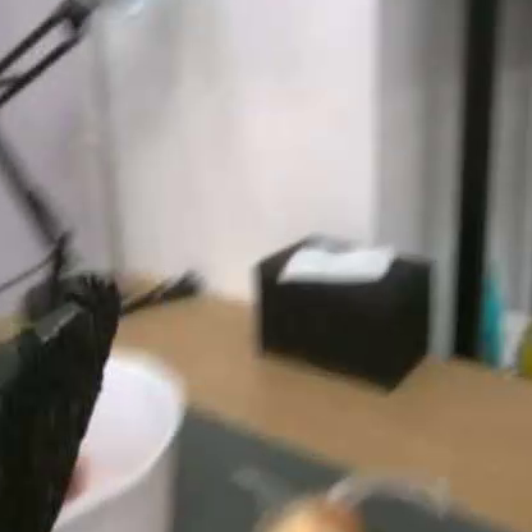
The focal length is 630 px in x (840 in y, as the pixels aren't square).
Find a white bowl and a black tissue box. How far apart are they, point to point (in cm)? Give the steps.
White bowl: pixel (111, 528), depth ≈ 42.7 cm
Black tissue box: pixel (358, 330), depth ≈ 75.7 cm
Gap across the image ≈ 20.6 cm
Depth gap = 75.7 − 42.7 = 33.0 cm
Distance = √(gap across the image² + depth gap²) = √(20.6² + 33.0²) = 38.9 cm
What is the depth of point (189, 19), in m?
0.965
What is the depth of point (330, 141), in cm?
87.4
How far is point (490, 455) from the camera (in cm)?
63.1
